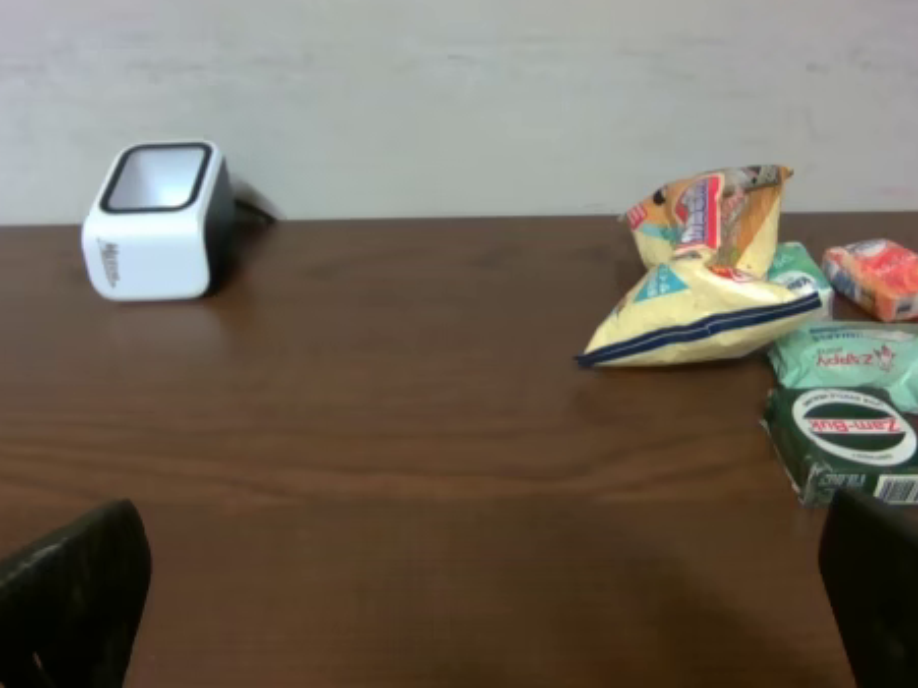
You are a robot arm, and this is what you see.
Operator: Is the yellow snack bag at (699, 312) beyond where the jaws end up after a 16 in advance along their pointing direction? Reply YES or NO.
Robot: NO
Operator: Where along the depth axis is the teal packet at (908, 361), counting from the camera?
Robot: Somewhere near 14.5 in.
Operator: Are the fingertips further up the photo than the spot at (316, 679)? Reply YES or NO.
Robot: YES.
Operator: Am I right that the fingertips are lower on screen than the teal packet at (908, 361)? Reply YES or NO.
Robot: YES.
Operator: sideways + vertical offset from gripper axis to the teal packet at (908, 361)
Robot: The alignment correction needed for the teal packet at (908, 361) in gripper coordinates is 9.6 in to the right and 4.1 in down.
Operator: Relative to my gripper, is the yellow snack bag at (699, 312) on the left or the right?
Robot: For the yellow snack bag at (699, 312), it's right.
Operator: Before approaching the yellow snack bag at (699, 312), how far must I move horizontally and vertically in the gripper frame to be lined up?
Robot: Go 4.9 in to the right and 3.1 in down.
